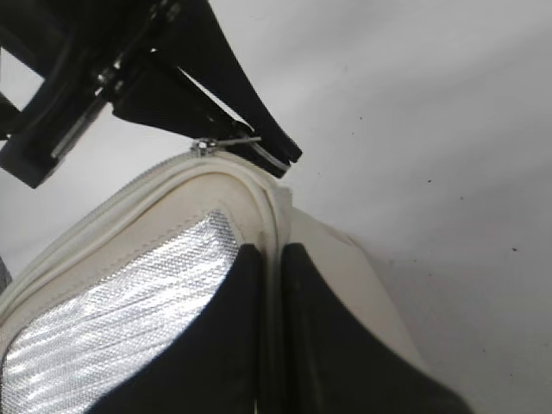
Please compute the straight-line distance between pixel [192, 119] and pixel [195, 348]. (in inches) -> 4.3 inches.
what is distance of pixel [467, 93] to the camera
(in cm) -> 24.7 centimeters.
